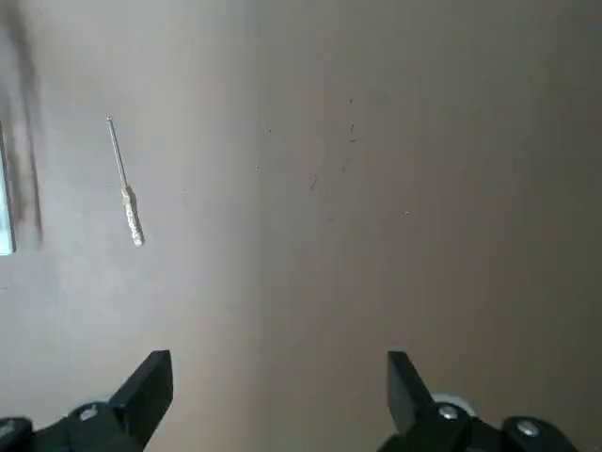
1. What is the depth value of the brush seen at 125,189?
~55.2 cm
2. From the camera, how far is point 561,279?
~54.9 cm
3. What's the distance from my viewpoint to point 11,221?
~56.9 cm
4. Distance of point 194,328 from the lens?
~58.7 cm
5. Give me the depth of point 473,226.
~54.0 cm
